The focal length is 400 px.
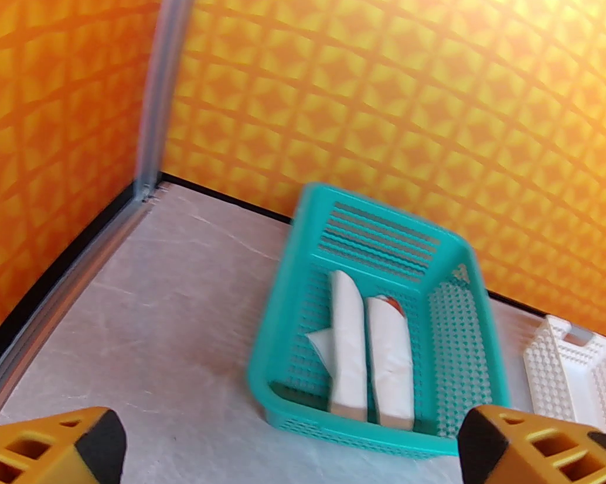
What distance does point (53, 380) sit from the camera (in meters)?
0.307

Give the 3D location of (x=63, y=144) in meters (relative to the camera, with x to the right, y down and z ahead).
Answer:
(-0.264, -0.107, 0.366)

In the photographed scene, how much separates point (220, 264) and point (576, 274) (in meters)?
0.657

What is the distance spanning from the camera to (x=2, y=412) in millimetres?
256

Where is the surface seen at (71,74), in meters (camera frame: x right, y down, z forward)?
(-0.240, -0.175, 0.327)

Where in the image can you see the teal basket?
[279, 326]

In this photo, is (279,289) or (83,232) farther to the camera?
(83,232)

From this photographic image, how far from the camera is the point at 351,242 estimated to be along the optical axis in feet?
1.868

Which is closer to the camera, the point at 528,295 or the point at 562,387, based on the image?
the point at 562,387

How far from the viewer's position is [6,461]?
53 mm

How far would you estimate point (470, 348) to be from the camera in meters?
0.421

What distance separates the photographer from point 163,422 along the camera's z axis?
0.324m

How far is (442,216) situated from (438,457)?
0.376m

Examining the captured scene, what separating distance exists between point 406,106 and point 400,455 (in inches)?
17.68

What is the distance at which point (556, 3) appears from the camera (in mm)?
383

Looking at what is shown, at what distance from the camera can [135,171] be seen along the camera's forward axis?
1.964 ft

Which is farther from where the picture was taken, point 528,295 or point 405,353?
point 528,295

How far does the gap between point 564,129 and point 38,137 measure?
70.3 cm

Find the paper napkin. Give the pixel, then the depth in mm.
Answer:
[346,343], 421 mm
